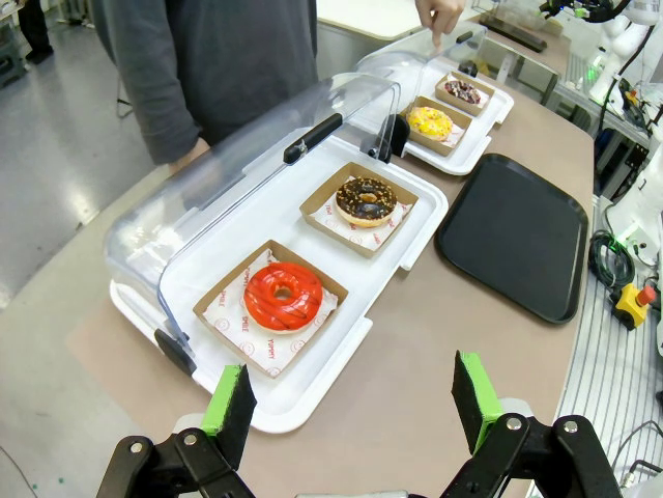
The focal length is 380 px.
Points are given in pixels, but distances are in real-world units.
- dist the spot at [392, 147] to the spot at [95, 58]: 3.419 meters
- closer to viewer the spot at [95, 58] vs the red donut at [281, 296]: the red donut at [281, 296]
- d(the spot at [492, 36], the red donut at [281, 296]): 1.834 meters
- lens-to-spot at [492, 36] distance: 1.565 meters
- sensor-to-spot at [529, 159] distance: 0.754 meters
